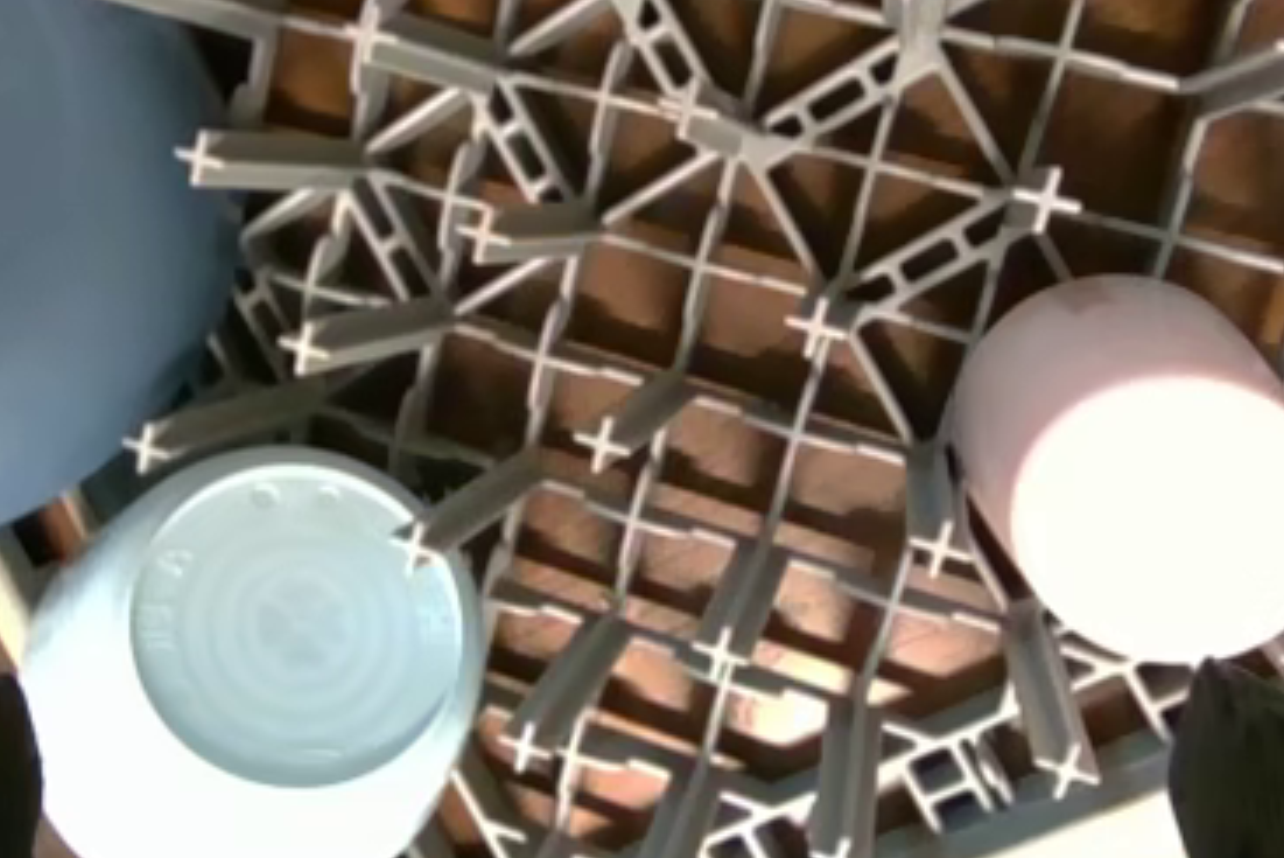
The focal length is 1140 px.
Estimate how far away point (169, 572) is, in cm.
26.6
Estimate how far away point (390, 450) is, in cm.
35.3
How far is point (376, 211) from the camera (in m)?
0.345
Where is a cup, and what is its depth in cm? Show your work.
Location: (1152, 485)
Opposite edges: (1014, 559), (1279, 383)
Size in pixels = √((1279 - 1014)² + (559 - 383)²) = 318 px
True size ≈ 5.8 cm
Distance = focal length · true size / size in pixels = 1140 · 5.8 / 318 = 20.8 cm
